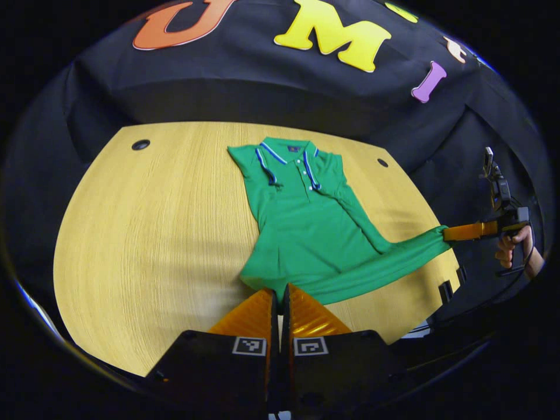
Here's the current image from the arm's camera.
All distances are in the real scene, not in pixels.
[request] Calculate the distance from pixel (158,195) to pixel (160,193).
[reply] 0.6 centimeters
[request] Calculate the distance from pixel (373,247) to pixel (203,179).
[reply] 39.1 centimeters
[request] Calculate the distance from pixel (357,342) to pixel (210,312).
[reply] 22.1 centimeters
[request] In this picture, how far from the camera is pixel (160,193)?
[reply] 31.1 centimeters
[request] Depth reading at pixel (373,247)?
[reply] 35.0 centimeters
